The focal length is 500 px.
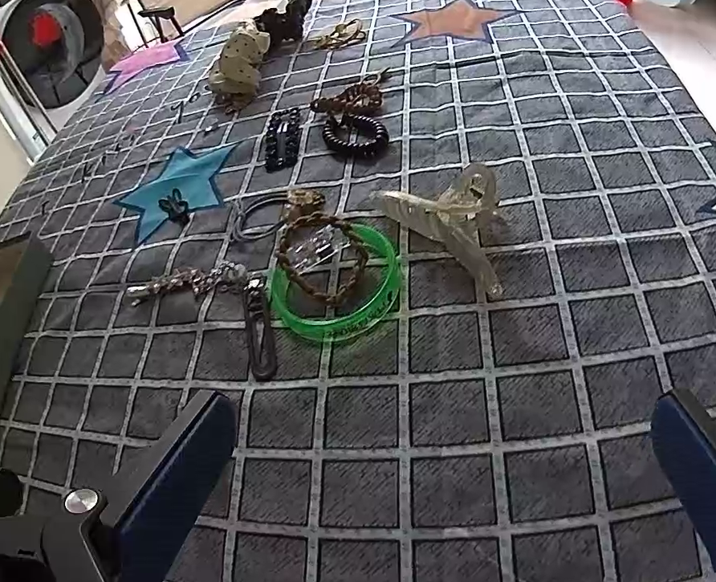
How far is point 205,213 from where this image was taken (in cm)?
37.0

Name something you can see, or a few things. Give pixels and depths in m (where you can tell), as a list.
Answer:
- silver chain clip (189, 281)
- spotted scrunchie (238, 68): 0.466 m
- dark long clip (260, 329): 0.288 m
- black beaded clip (282, 139): 0.399 m

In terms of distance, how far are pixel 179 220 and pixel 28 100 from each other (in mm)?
1241

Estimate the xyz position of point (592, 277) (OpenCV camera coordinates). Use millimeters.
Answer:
(128, -6, 249)

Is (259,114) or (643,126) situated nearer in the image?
(643,126)

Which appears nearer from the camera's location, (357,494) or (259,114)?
(357,494)

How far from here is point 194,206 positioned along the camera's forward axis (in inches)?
15.08

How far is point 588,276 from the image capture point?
250 millimetres

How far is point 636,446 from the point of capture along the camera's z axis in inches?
7.46

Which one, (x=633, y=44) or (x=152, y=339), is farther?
(x=633, y=44)

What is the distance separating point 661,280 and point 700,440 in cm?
19.2

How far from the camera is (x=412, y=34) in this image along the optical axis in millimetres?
477

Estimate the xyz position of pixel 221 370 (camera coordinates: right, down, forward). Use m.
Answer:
(-0.080, 0.046, 0.278)

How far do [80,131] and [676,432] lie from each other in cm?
70.7

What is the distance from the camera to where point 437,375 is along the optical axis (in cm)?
24.2

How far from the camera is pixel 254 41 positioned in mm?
461

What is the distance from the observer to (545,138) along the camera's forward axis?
12.82 inches

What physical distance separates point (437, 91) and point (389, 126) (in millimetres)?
60
